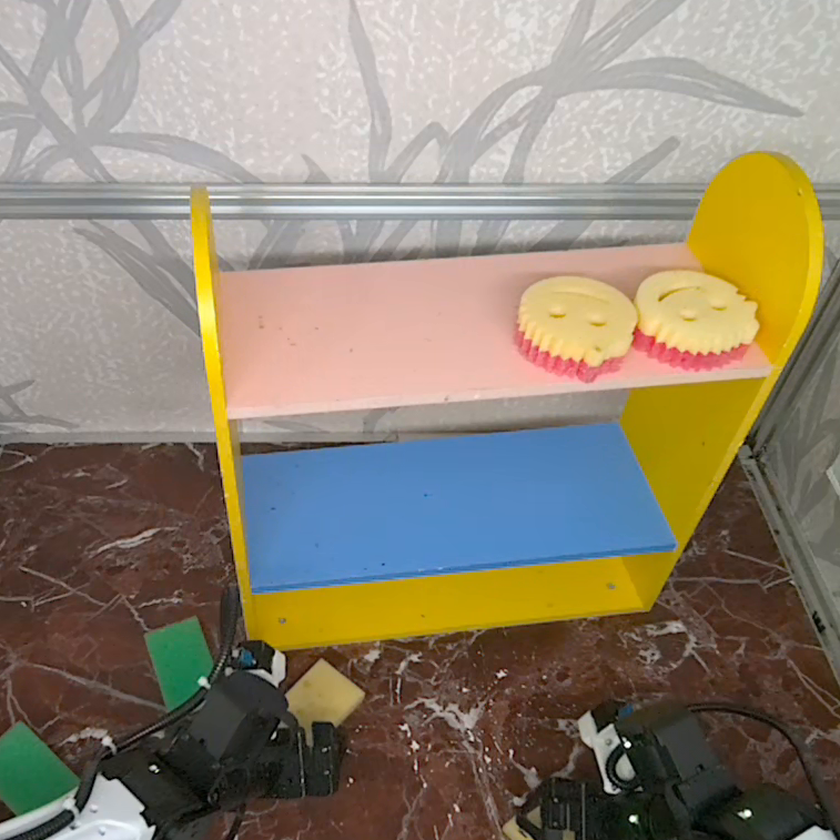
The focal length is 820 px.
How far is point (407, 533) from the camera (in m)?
0.933
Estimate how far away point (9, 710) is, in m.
0.959
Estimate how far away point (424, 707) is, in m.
0.961
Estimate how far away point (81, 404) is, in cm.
122.7
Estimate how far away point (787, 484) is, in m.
1.239
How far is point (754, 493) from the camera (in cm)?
118.6
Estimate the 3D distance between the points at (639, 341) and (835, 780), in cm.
56.0
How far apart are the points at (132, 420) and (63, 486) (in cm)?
15.5
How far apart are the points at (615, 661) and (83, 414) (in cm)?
83.7
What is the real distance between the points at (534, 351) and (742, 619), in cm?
54.8
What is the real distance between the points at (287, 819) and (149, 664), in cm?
25.3
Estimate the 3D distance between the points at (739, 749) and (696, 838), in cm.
34.6
